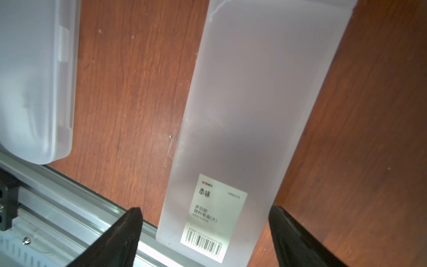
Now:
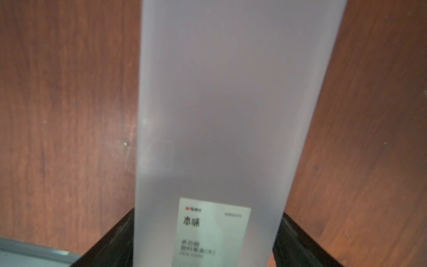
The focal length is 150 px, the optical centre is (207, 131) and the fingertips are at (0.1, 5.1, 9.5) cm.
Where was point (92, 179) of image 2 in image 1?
[145, 158]
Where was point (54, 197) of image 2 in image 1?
[121, 166]
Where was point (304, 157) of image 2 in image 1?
[306, 168]
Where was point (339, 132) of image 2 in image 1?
[340, 151]
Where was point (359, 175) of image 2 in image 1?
[362, 194]
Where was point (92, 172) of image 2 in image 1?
[146, 153]
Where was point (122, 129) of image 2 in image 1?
[169, 126]
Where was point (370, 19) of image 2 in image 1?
[370, 61]
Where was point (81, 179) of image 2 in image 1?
[139, 156]
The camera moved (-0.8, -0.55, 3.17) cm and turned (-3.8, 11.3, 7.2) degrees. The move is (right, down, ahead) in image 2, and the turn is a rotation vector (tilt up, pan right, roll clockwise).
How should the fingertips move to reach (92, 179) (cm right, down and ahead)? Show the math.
Match in image 1: (145, 158)
Lens distortion: small
Without the rotation = (145, 158) rotated by (3.8, -11.3, -7.2) degrees = (112, 160)
Disparity in x = 112 - 92 = 20 px
Pixels from centre = 112 - 207 = -95 px
Depth = (focal length * move right - pixels from centre * move ahead) / disparity = (150 * (-0.8) - (-95) * 3.17) / 20 = (-120 - (-301.15)) / 20 = 181.15 / 20 = 9.1 cm
Right of the camera ~ -7.0 cm
Down from the camera ~ 2.7 cm
From the fingertips = (right, down, depth) - fingertips = (-7.0, 2.7, 9.1) - (0.1, 5.1, 9.5) = (-7.1, -2.4, -0.4) cm
Is that point where the fingertips would close? no
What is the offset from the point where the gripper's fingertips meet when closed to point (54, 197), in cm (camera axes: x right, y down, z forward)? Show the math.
Match in image 1: (121, 166)
Lens distortion: small
Without the rotation = (121, 166) rotated by (3.8, -11.3, -7.2) degrees = (84, 174)
Disparity in x = 84 - 54 = 30 px
Pixels from centre = 84 - 207 = -123 px
Depth = (focal length * move right - pixels from centre * move ahead) / disparity = (150 * (-0.8) - (-123) * 3.17) / 30 = (-120 - (-389.91)) / 30 = 269.91 / 30 = 9.0 cm
Right of the camera ~ -9.2 cm
Down from the camera ~ 3.7 cm
From the fingertips = (right, down, depth) - fingertips = (-9.2, 3.7, 9.0) - (0.1, 5.1, 9.5) = (-9.3, -1.4, -0.5) cm
Is that point where the fingertips would close? no
